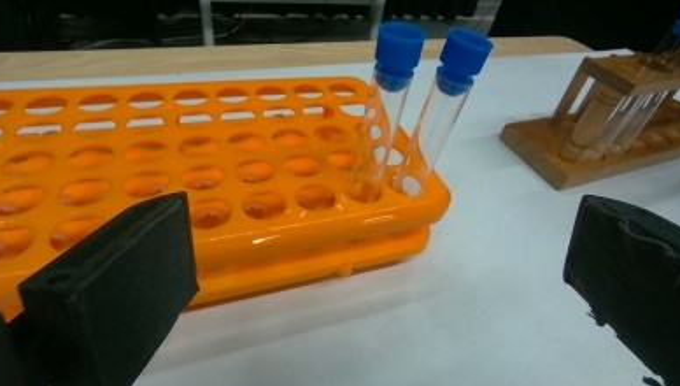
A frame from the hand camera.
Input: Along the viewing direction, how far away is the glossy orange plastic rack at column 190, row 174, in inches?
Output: 6.7
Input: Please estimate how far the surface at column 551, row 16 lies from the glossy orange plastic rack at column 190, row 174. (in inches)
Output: 55.5
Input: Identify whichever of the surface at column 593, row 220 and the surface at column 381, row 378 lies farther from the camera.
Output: surface at column 381, row 378
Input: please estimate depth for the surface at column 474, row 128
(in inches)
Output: 12.7
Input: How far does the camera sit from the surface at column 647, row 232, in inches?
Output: 2.6
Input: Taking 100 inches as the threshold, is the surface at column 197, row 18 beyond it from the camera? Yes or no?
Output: No
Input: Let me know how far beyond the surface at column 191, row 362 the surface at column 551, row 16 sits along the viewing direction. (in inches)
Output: 41.9
